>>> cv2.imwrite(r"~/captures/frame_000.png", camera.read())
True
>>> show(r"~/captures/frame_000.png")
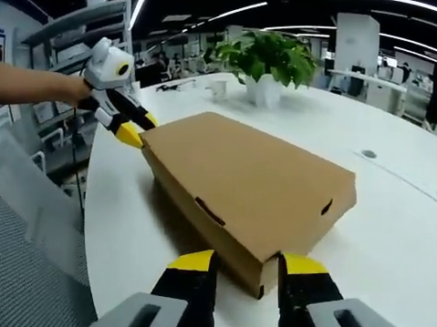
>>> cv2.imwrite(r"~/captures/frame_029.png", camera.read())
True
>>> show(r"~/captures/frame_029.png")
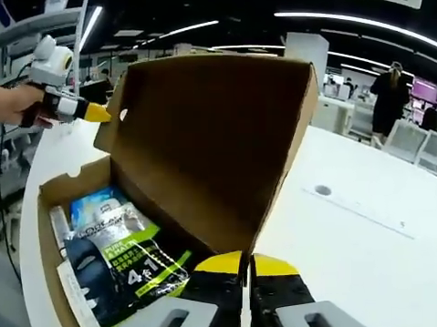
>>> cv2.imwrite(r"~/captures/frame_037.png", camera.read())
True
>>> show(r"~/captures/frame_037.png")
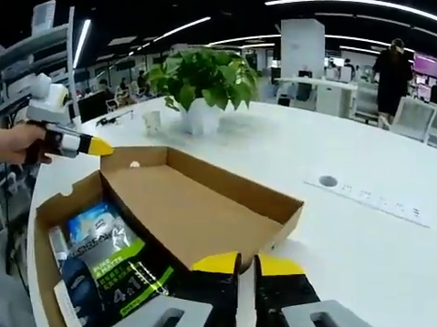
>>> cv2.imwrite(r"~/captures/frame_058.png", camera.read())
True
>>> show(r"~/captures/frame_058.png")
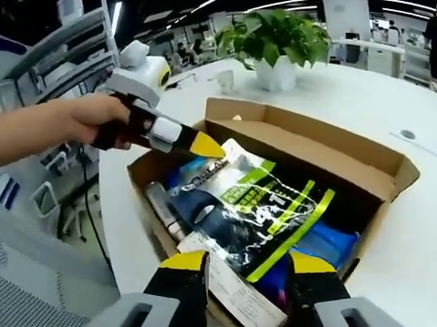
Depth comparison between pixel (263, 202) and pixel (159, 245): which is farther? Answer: pixel (159, 245)
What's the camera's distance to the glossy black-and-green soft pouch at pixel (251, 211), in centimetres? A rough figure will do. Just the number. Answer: 17
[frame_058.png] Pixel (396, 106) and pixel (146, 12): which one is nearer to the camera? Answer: pixel (396, 106)
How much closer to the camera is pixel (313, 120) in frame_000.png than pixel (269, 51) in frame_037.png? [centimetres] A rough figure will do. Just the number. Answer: 453
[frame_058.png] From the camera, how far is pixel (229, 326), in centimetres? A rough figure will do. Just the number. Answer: 10
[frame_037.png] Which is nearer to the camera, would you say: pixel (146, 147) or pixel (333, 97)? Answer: pixel (146, 147)
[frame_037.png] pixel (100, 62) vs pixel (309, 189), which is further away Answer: pixel (100, 62)
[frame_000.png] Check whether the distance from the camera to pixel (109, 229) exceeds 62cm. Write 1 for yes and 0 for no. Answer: 0
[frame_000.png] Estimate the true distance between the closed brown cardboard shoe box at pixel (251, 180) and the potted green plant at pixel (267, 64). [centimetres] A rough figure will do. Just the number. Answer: 55
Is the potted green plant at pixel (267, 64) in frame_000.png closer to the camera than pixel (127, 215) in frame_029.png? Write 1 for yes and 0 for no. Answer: 0
